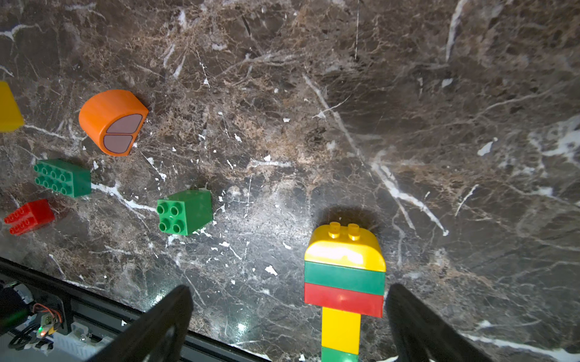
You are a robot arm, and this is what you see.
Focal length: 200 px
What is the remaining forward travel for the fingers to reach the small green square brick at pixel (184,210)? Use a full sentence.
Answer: The remaining forward travel before the fingers are even with the small green square brick at pixel (184,210) is 0.093m.
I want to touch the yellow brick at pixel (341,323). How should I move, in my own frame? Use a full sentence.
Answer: The displacement from the fingertips to the yellow brick at pixel (341,323) in the end-effector frame is 0.044m to the right, 0.092m down and 0.042m forward.
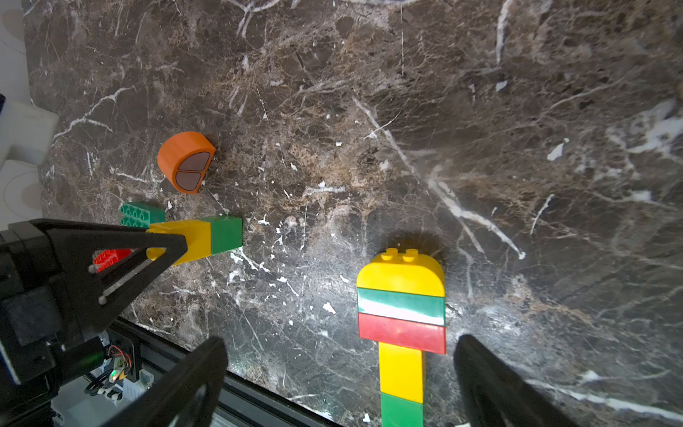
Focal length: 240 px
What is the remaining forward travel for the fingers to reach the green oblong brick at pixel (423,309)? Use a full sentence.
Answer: The remaining forward travel before the fingers are even with the green oblong brick at pixel (423,309) is 0.060m.
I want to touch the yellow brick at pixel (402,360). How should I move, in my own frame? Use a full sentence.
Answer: The displacement from the fingertips to the yellow brick at pixel (402,360) in the end-effector frame is 0.045m to the right, 0.084m down and 0.051m forward.
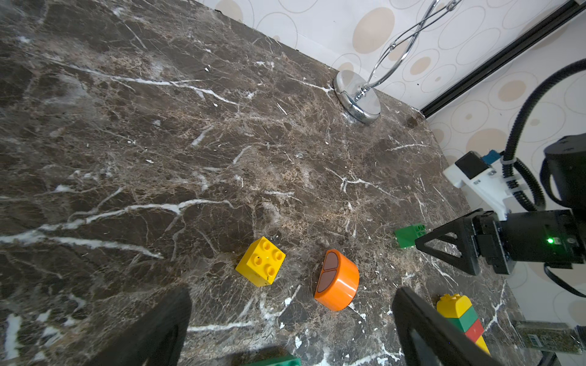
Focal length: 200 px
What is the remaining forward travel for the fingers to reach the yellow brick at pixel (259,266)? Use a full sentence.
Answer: The remaining forward travel before the fingers are even with the yellow brick at pixel (259,266) is 0.077m.
